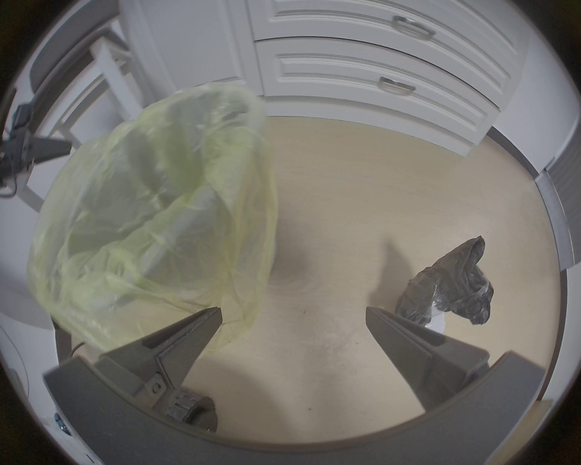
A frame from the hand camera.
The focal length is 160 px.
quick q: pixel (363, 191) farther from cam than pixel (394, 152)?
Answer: Nope.
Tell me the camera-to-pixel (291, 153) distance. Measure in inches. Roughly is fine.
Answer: 16 in.
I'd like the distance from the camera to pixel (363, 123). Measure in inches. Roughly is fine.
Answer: 17 in.
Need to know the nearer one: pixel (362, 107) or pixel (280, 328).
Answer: Pixel (280, 328).
